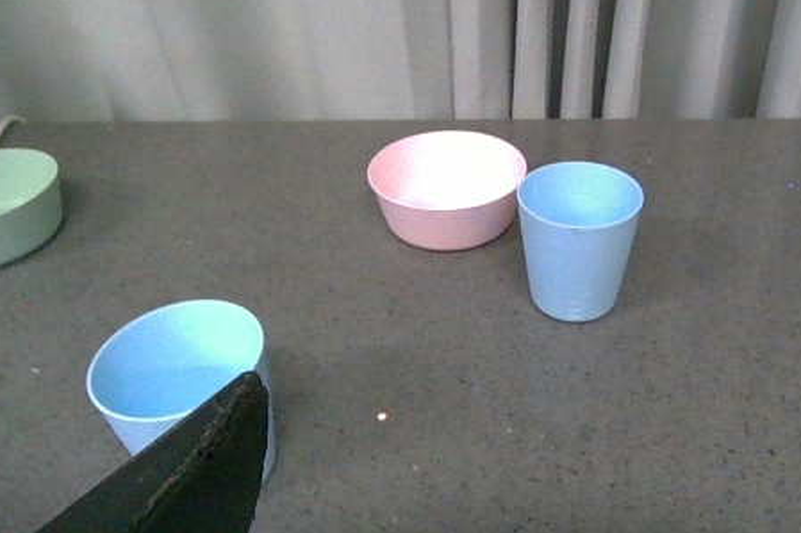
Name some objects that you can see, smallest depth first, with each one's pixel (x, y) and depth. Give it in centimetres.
- light blue cup: [166, 362], 35.4 cm
- light blue cup: [578, 218], 47.7 cm
- pink bowl: [446, 189], 59.1 cm

